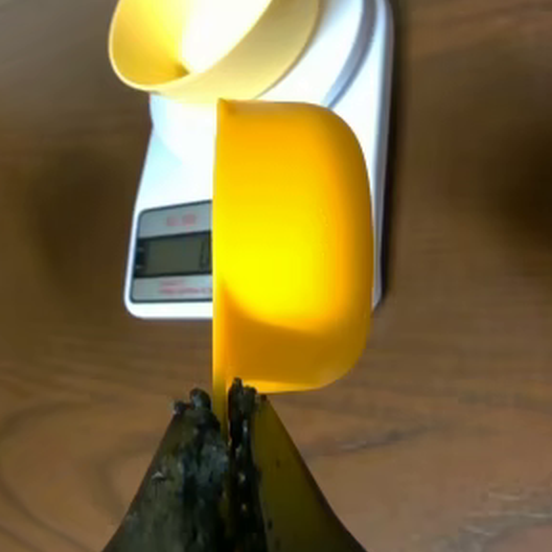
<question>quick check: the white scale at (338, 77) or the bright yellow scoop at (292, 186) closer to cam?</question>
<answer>The bright yellow scoop is nearer.</answer>
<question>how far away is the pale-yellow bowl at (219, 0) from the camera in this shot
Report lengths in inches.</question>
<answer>I'd estimate 14.0 in.</answer>
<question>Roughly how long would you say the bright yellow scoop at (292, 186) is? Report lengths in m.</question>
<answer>close to 0.050 m</answer>
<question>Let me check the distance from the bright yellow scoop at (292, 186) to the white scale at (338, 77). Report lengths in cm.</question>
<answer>I'd say 21.4 cm.</answer>
